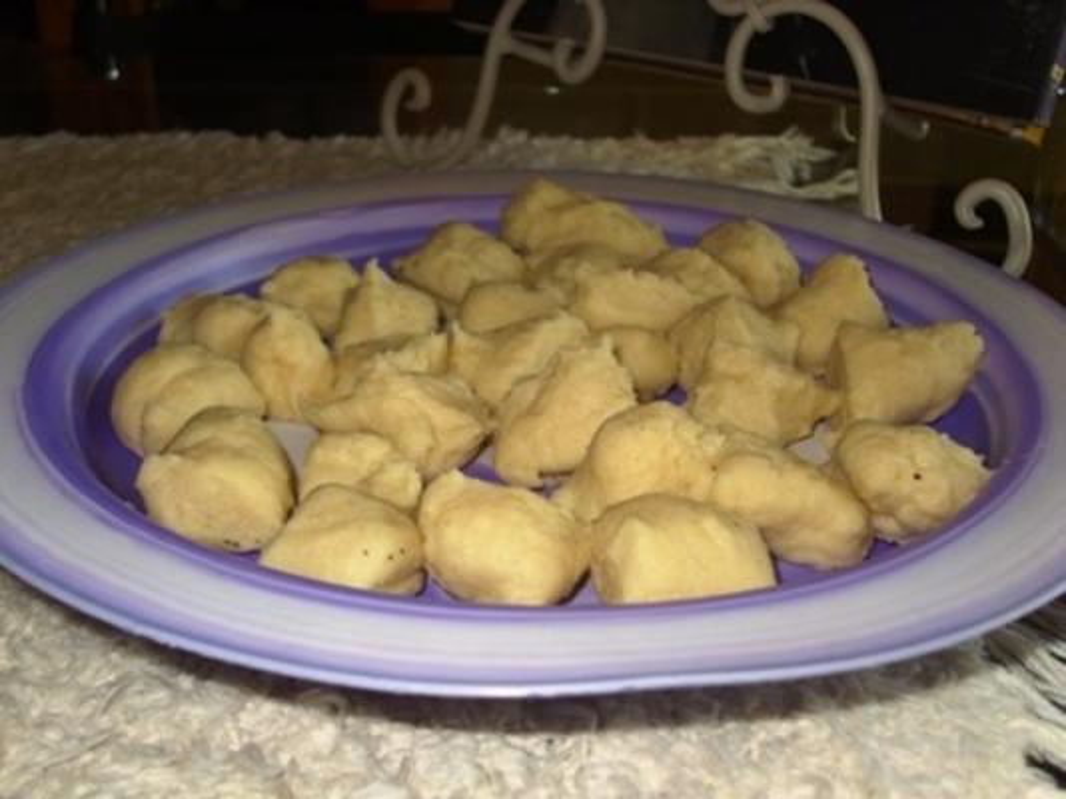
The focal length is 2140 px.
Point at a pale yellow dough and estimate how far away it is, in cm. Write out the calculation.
Location: (412, 416)
Edge pixels: (312, 406), (488, 432)
Span in the image = sqrt((488 - 312)^2 + (432 - 406)^2) = 178 px
True span: about 4.9 cm
Distance from the camera = focal length * true span / span in the image = 2140 * 4.9 / 178 = 58.9 cm
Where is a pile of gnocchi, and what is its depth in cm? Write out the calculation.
Location: (555, 414)
Edge pixels: (112, 420), (963, 390)
Span in the image = sqrt((963 - 112)^2 + (420 - 390)^2) = 852 px
True span: about 23.4 cm
Distance from the camera = focal length * true span / span in the image = 2140 * 23.4 / 852 = 58.8 cm
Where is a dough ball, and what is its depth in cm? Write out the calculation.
Location: (675, 552)
Edge pixels: (593, 548), (769, 556)
Span in the image = sqrt((769 - 593)^2 + (556 - 548)^2) = 176 px
True span: about 4.2 cm
Distance from the camera = focal length * true span / span in the image = 2140 * 4.2 / 176 = 51.1 cm
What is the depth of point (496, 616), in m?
0.475
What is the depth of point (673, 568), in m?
0.511
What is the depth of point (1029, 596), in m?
0.485
